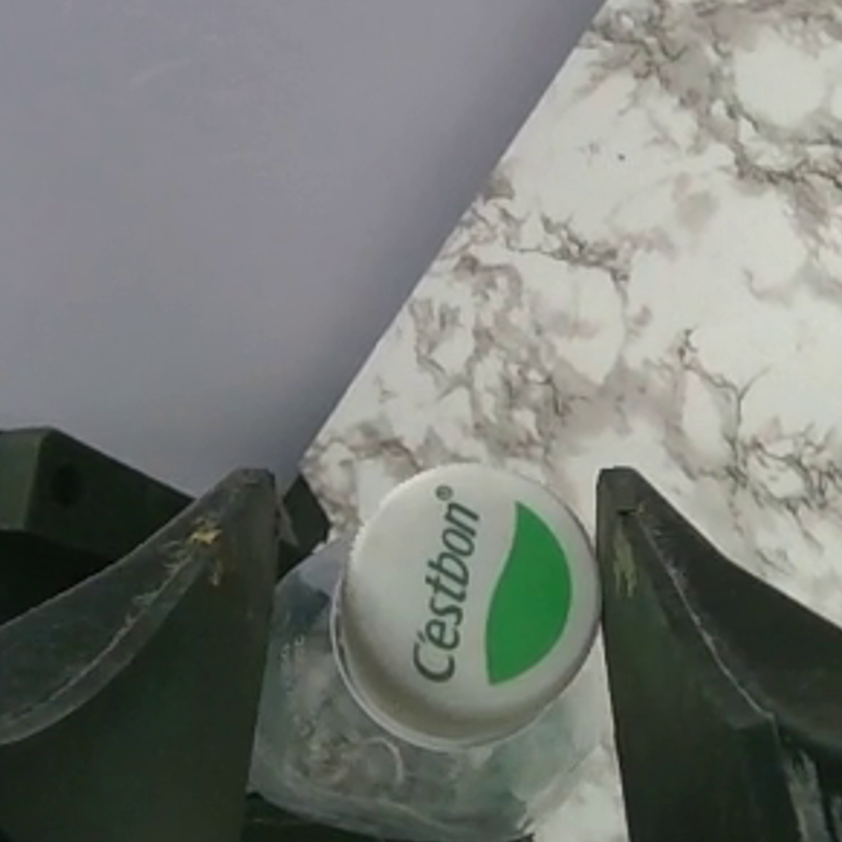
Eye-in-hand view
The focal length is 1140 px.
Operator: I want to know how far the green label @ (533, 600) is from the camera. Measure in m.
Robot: Around 0.138 m.
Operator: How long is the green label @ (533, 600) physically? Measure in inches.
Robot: I'd guess 0.7 in.
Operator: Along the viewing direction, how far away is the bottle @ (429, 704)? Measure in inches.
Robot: The camera is 5.3 in from the bottle @ (429, 704).
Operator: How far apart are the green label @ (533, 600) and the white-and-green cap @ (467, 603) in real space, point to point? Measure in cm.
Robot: About 0.8 cm apart.
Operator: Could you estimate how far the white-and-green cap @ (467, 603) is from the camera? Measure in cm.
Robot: I'd say 13.7 cm.
